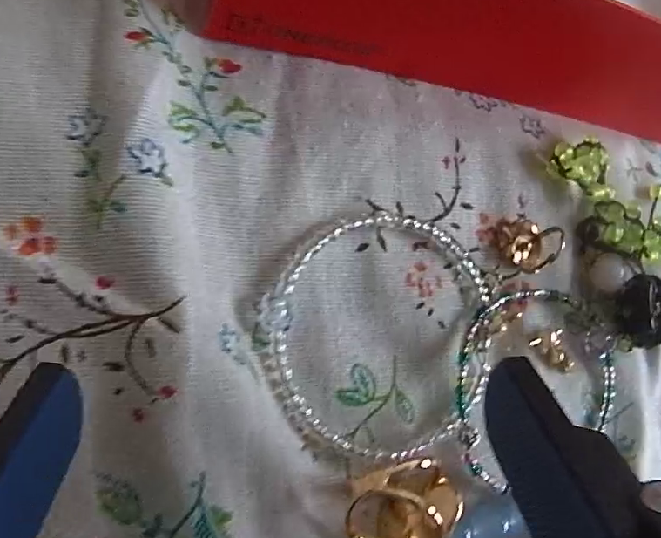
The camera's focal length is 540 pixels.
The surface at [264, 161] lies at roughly 16.1 centimeters from the camera.
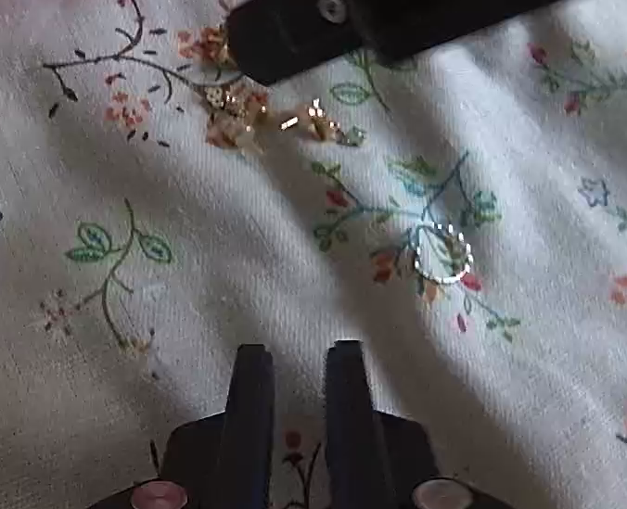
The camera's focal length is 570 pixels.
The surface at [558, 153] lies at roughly 16.9 centimeters from the camera.
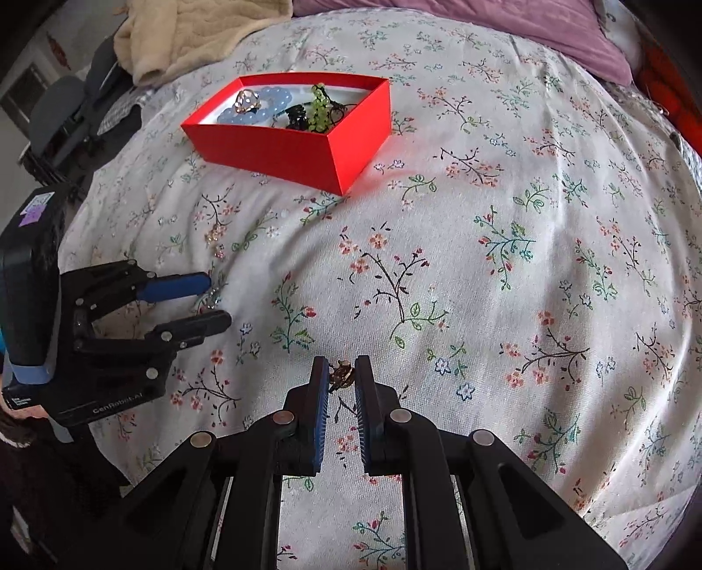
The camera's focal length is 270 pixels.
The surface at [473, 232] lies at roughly 15.7 centimeters from the camera.
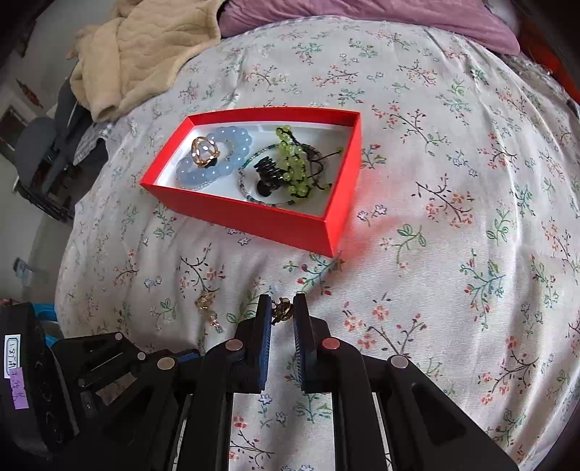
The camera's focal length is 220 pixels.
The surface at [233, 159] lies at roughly 16.9 centimeters from the camera.
